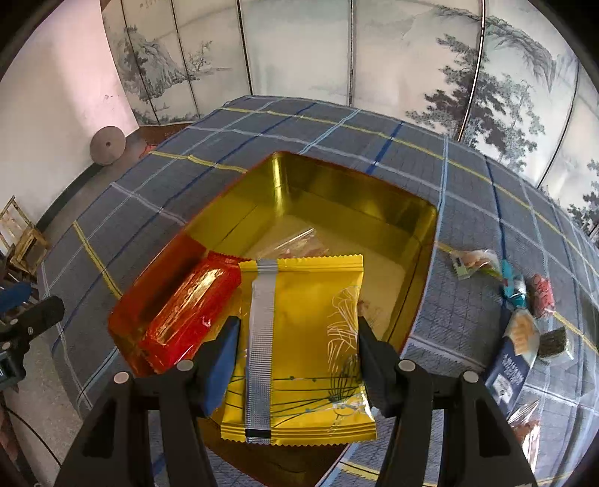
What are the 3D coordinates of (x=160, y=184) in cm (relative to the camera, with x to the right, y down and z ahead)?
(-20.5, -11.4, 29.6)

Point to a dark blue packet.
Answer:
(509,371)

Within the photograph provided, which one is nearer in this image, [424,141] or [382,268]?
[382,268]

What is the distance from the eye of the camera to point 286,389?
0.09 meters

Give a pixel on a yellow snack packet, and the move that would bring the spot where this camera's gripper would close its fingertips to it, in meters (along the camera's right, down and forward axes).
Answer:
(303, 337), offset (0.003, -0.001, -0.028)

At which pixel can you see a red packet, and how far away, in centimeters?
[191, 304], 15.7 centimeters

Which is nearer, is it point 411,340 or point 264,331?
point 264,331

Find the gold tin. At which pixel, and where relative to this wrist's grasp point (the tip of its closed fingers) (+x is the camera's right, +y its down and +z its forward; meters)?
(356, 191), offset (0.059, -0.103, 0.085)

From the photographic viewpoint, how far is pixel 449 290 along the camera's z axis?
17.8cm

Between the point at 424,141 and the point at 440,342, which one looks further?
the point at 424,141

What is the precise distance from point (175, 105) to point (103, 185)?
1.18 m

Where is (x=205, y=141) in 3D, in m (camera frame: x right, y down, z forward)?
(-0.167, -0.219, 0.366)

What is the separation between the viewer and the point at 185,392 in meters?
0.06

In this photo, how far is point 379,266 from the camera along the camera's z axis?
196 millimetres

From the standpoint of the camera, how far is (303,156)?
0.21m

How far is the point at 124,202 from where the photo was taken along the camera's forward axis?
282 mm

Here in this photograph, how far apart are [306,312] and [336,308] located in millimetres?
14

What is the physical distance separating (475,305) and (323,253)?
15.7 centimetres

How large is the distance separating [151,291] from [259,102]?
535mm

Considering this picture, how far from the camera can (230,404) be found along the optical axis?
0.276 ft

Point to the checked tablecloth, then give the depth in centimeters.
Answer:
(468, 311), 16.3 centimeters

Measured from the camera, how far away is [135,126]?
6.618ft
